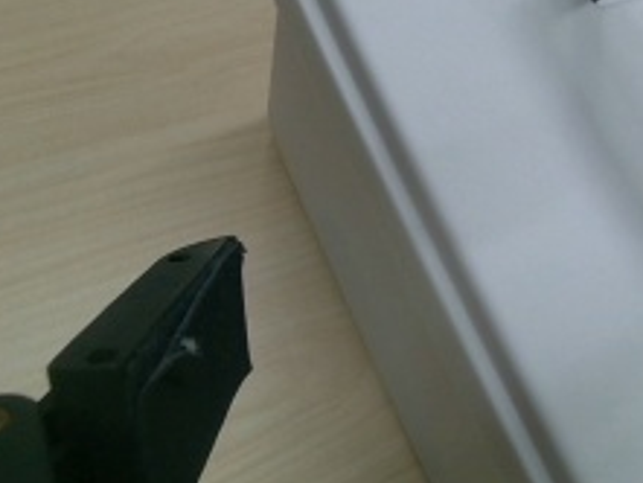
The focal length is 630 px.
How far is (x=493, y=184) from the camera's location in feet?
0.536

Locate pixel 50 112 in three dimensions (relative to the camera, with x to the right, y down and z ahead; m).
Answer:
(-0.117, -0.057, 0.296)

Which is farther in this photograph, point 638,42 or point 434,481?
point 434,481

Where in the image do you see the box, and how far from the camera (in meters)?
(551, 176), 0.166 meters

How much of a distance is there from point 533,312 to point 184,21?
9.46 inches

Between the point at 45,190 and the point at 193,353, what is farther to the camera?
the point at 45,190

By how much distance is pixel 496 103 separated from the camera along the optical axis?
0.171m

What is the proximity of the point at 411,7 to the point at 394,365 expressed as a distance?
0.141 m

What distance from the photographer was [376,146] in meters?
0.172

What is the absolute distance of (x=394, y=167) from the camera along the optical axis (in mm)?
170

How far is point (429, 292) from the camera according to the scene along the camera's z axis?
0.546ft

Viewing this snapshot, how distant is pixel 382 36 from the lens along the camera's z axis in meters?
0.172

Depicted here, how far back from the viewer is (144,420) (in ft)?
0.234

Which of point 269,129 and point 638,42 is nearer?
point 638,42

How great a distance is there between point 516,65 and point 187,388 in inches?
5.38

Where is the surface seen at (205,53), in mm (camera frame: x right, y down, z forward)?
(-55, -92, 317)

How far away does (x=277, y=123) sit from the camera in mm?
287
